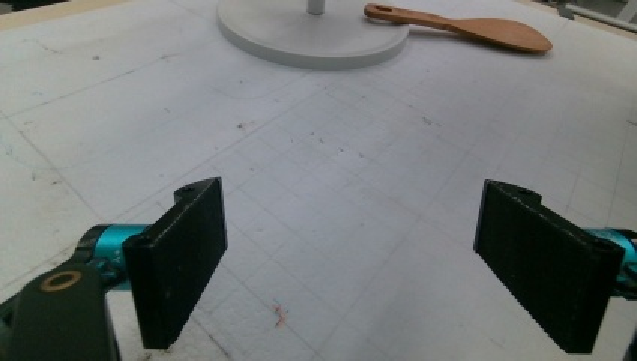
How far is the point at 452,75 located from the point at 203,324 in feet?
0.980

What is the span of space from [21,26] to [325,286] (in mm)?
362

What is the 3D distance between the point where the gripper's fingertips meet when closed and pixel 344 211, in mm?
82

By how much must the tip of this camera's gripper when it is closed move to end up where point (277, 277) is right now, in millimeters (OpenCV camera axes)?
(-30, 41, 50)

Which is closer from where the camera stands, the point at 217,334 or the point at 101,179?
the point at 217,334

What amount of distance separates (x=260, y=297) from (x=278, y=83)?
0.600ft

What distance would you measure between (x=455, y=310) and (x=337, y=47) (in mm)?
244

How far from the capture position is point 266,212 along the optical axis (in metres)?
0.188

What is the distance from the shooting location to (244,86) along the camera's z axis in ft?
0.882

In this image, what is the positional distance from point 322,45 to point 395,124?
0.112 metres

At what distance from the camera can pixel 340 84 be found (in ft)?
0.932

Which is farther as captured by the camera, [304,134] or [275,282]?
[304,134]

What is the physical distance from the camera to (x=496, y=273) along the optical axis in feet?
0.310

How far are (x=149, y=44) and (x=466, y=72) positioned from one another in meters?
0.304

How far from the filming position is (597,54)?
387 mm

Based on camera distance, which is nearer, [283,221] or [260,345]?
[260,345]

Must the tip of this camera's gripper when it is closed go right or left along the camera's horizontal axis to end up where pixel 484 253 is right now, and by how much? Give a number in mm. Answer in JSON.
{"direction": "right", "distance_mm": 43}

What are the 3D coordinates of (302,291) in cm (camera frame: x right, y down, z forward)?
(-0.8, 5.4, 16.0)

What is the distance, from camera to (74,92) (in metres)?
0.242

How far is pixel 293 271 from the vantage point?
0.166 m

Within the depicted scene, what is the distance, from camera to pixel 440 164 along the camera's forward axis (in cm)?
23.0

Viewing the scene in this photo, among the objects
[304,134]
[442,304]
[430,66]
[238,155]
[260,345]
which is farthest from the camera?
[430,66]

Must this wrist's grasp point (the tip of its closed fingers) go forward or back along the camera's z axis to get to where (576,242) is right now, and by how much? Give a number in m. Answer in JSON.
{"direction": "back", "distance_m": 0.046}

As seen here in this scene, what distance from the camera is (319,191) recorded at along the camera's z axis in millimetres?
203

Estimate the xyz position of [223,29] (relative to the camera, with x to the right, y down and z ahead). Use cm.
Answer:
(-9.4, -14.9, 32.0)

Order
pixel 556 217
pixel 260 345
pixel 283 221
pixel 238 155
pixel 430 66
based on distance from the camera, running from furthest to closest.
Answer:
1. pixel 430 66
2. pixel 238 155
3. pixel 283 221
4. pixel 260 345
5. pixel 556 217

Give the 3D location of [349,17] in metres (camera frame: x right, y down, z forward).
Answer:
(0.034, -0.179, 0.356)
